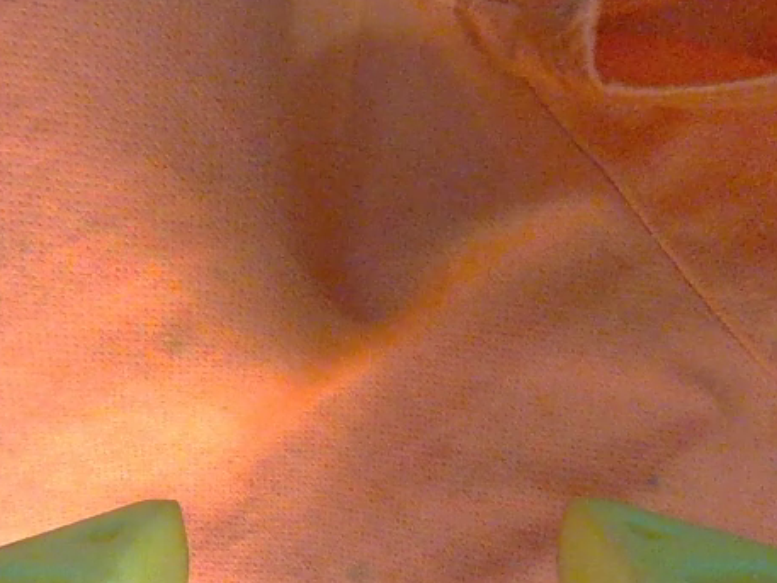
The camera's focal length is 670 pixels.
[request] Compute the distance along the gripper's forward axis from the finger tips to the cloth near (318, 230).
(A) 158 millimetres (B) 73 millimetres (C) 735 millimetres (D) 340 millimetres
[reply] B
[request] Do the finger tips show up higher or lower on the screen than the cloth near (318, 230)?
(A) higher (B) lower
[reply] B
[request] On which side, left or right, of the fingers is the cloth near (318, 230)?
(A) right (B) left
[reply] B
